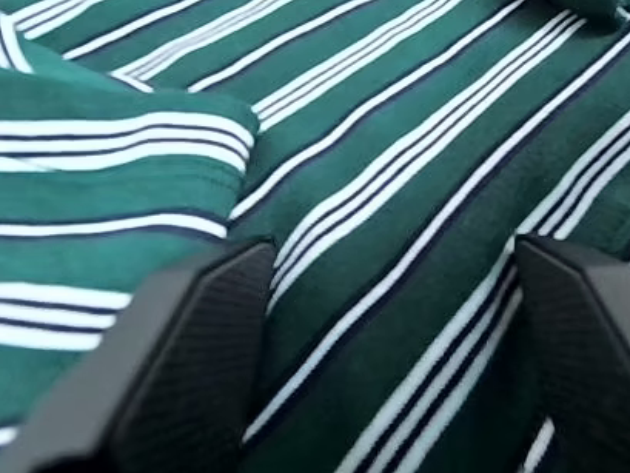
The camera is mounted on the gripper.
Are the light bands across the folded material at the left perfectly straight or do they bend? They bend, curving downward at the rounded edge of the fold.
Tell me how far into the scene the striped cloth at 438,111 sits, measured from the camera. 12.1 centimetres
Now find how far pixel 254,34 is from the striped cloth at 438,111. 6.2 centimetres
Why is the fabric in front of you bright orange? The fabric isn't orange; it's green.
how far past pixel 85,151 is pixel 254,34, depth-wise 3.3 centimetres
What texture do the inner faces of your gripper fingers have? They have fine ridges running across them.
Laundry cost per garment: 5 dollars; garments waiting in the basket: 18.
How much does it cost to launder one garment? 5 dollars
